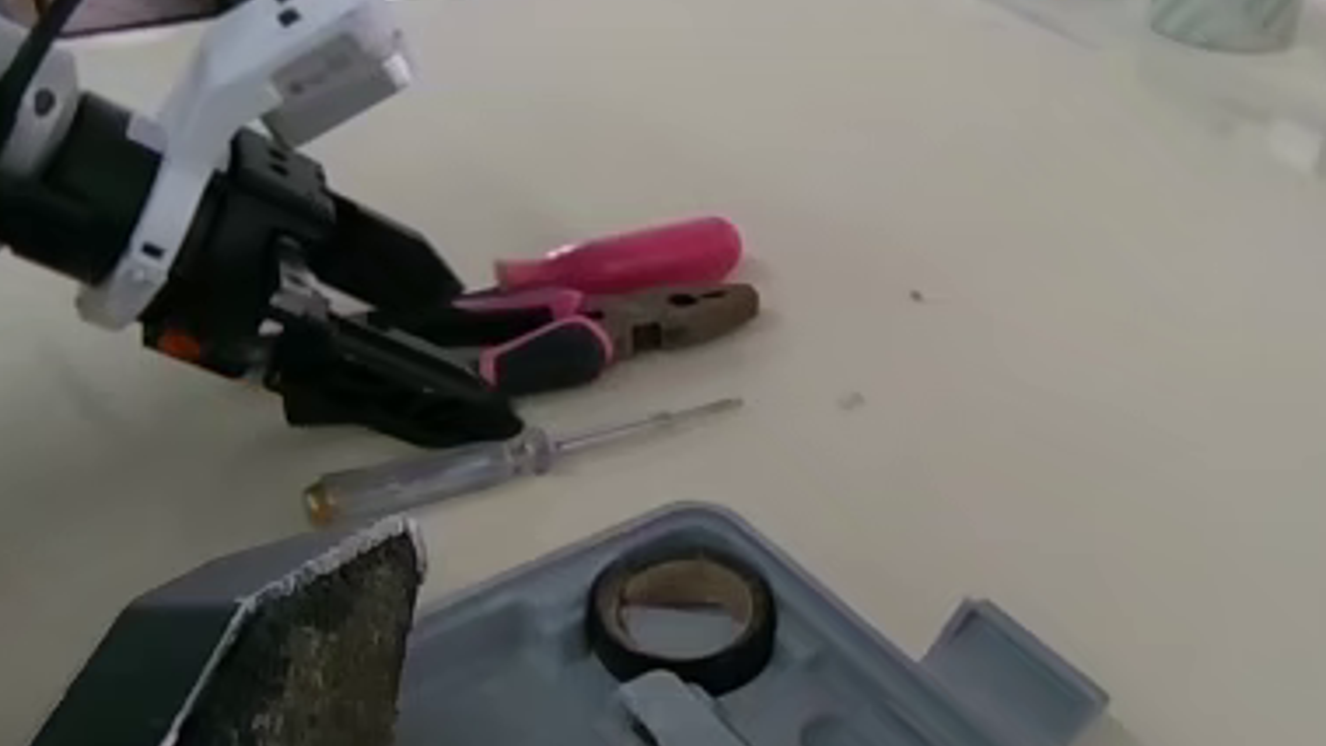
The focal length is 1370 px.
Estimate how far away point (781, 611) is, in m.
0.337
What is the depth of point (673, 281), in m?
0.471
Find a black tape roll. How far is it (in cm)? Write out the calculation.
Location: (683, 579)
Edge pixels: (589, 621), (774, 621)
Apparent size = 774 - 589 = 185 px
Physical size ≈ 4.4 cm
Distance = focal length * physical size / apparent size = 1370 * 4.4 / 185 = 32.6 cm
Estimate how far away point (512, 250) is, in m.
0.517
